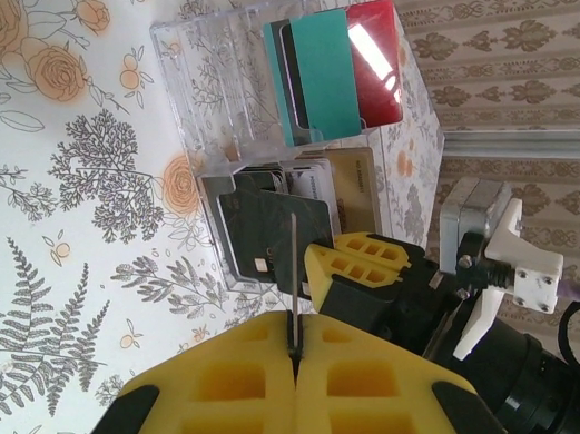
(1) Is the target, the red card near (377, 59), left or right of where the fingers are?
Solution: For the red card near (377, 59), it's right.
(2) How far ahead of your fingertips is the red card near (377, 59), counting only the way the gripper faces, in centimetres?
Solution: Around 23.0 centimetres forward.
